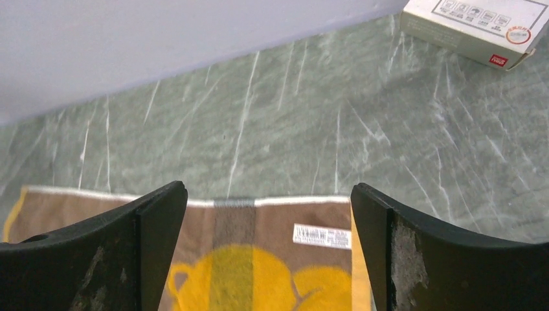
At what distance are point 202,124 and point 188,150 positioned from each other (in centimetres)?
3.7

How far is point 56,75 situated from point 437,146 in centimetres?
47.6

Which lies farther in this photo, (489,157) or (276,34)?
(276,34)

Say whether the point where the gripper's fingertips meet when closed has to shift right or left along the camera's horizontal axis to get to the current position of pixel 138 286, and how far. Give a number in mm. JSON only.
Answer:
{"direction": "left", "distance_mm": 45}

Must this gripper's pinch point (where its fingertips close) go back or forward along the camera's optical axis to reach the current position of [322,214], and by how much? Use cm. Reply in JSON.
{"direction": "forward", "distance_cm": 12.6}

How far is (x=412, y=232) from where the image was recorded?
0.08 metres

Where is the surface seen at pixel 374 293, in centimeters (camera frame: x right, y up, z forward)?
(3.9, -5.8, 11.5)

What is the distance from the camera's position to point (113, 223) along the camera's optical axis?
3.46 inches

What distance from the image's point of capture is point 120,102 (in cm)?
40.4

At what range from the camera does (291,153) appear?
11.93 inches

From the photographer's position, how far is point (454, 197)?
246mm

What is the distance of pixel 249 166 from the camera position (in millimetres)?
313

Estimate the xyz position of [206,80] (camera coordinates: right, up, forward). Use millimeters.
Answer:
(-95, 96, 368)

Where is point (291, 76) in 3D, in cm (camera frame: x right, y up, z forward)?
(1.3, 9.1, 33.0)

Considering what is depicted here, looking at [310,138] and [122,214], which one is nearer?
[122,214]

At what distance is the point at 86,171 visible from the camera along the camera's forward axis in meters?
0.39

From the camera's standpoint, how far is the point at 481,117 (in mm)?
258

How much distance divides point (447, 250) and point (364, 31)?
308 mm

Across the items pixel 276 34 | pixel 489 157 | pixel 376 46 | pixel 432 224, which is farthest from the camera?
pixel 276 34

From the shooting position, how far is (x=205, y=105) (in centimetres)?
35.6

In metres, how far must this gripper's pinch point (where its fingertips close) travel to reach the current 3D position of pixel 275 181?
0.15

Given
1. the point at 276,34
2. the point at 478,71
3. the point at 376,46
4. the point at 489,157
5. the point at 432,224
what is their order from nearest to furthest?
the point at 432,224, the point at 489,157, the point at 478,71, the point at 376,46, the point at 276,34

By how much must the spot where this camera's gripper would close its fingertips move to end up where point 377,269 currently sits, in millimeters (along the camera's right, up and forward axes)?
(45, -27, -39)

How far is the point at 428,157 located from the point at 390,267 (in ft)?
0.64

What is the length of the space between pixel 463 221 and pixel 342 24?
243mm

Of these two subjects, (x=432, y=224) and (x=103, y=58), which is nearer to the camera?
(x=432, y=224)

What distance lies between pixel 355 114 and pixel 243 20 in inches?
6.46
